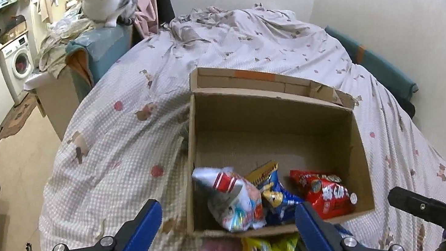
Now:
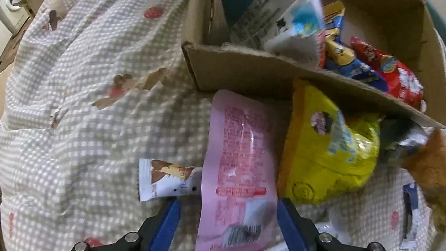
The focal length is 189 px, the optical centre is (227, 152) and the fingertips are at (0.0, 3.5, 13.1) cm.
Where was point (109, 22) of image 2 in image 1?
[128, 176]
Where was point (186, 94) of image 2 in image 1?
[187, 235]
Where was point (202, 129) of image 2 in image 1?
out of view
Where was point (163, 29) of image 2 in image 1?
[166, 189]
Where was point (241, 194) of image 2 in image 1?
out of view
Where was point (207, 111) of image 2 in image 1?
[199, 244]
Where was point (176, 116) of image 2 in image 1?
[183, 248]
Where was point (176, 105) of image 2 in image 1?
[182, 243]
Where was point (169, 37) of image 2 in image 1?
[171, 194]
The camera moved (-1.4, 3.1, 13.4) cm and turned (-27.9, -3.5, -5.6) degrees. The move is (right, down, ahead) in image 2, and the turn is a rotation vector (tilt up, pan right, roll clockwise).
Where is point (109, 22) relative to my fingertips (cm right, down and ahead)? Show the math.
Same point in image 1: (128, 176)
Lens distortion: too large to triangulate
Depth ≈ 14.5 cm
Right of the camera ≈ -13.6 cm
Down from the camera ≈ -14.9 cm
Offset = (right, down, depth) − fingertips = (-13.6, -14.9, 14.5) − (0.0, 3.5, 13.1) = (-13.6, -18.4, 1.4) cm
Is that point where the fingertips would close? no
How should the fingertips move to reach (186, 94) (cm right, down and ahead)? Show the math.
Same point in image 1: (187, 235)
Lens distortion: too large to triangulate
Depth ≈ 14.1 cm
Right of the camera ≈ -3.2 cm
Down from the camera ≈ -4.5 cm
Offset = (right, down, depth) − fingertips = (-3.2, -4.5, 14.1) − (0.0, 3.5, 13.1) = (-3.2, -8.0, 1.0) cm
Is that point where the fingertips would close? no
